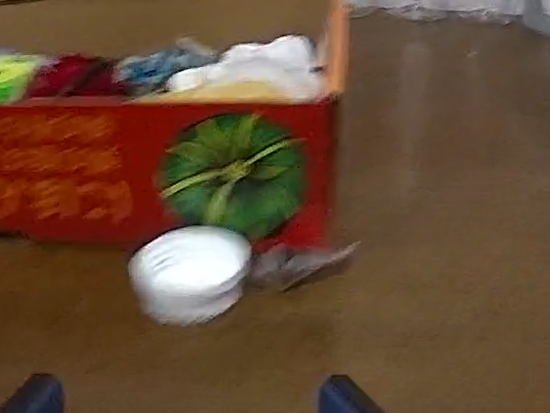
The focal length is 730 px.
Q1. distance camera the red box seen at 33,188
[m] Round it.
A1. It's roughly 0.31m from the lens.

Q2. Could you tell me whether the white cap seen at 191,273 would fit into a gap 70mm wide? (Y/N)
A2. Y

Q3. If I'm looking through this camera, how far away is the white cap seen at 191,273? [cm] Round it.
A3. Somewhere near 27cm.

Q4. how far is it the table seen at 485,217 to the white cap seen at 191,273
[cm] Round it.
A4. My estimate is 15cm.

